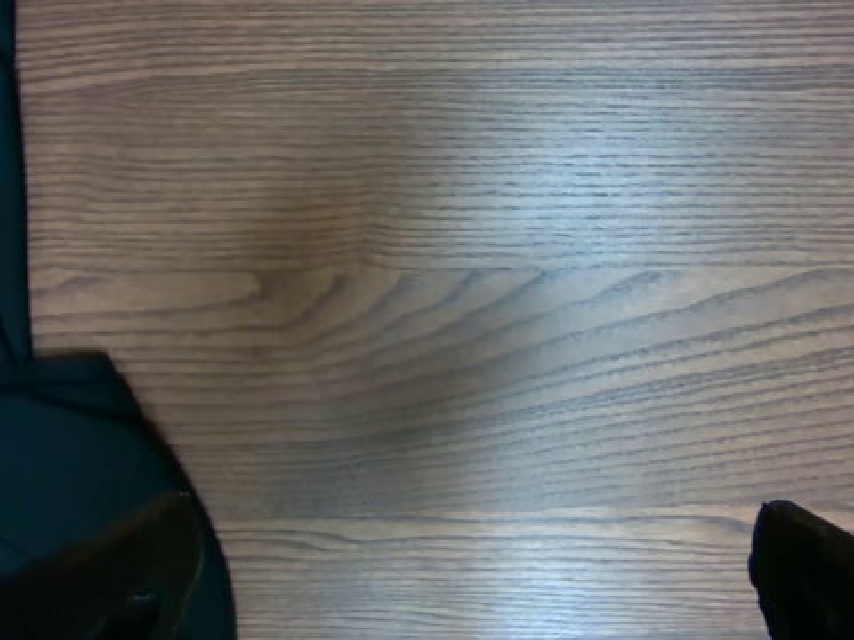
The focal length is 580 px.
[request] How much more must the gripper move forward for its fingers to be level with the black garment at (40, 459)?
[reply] about 13.8 centimeters
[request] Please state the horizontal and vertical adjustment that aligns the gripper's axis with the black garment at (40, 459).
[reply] 20.3 centimeters left, 10.2 centimeters down
